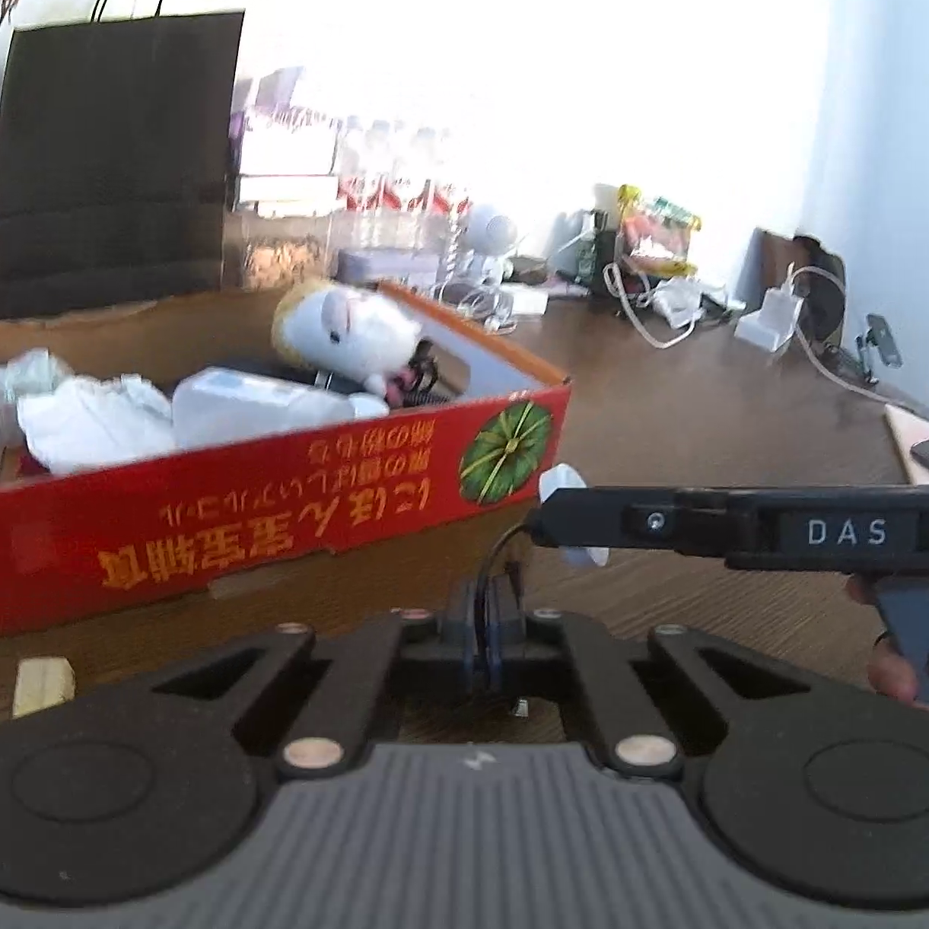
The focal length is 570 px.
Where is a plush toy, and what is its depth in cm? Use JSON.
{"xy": [349, 336], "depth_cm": 29.6}
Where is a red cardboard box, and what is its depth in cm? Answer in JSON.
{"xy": [242, 503], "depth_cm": 21.0}
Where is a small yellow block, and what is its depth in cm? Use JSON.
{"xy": [42, 686], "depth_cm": 14.3}
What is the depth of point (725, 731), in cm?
6.2
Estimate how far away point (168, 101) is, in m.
0.41
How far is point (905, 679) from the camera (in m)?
0.14
